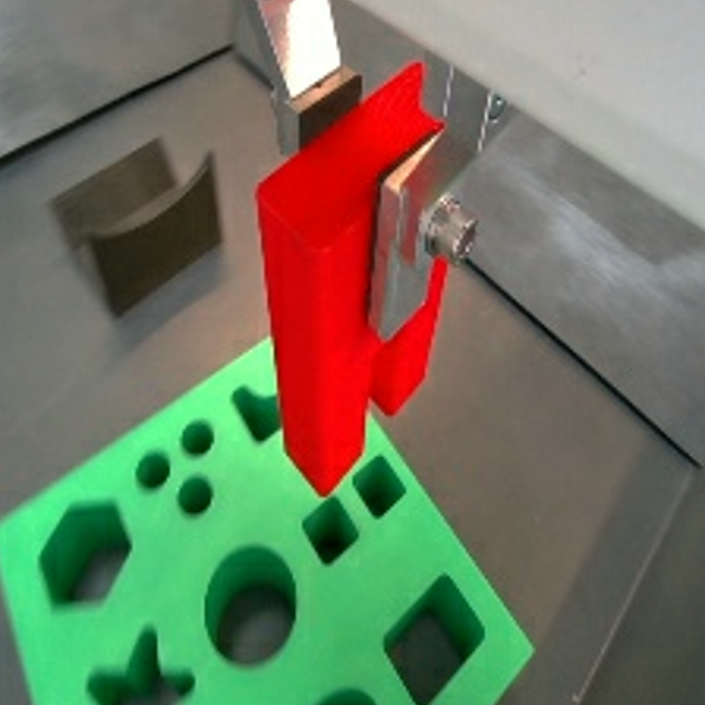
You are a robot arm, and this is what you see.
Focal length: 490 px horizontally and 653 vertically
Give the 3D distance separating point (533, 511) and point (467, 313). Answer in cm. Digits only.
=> 15.0
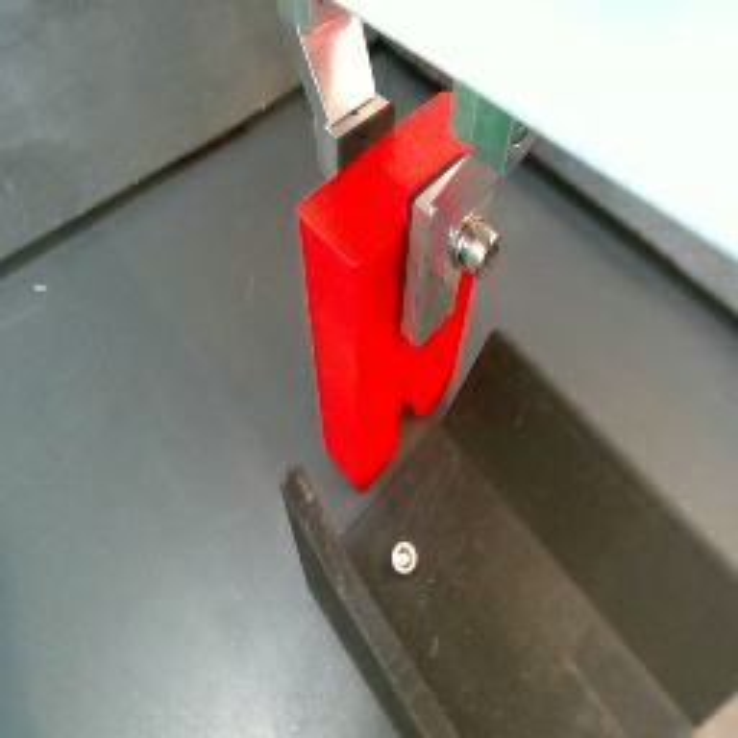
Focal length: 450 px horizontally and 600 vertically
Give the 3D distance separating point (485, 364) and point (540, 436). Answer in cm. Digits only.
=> 3.0
